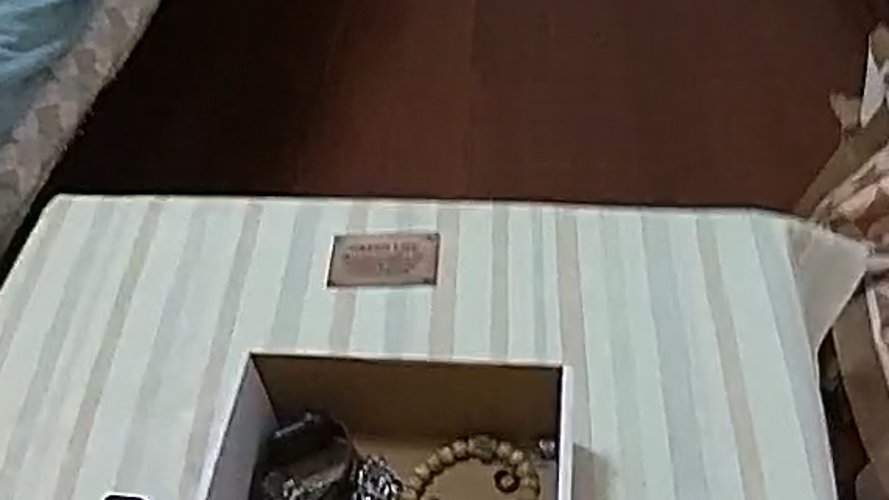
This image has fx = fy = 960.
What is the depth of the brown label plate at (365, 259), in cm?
67.3
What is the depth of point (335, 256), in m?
0.651
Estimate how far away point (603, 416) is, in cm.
55.8
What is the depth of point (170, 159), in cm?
142.3
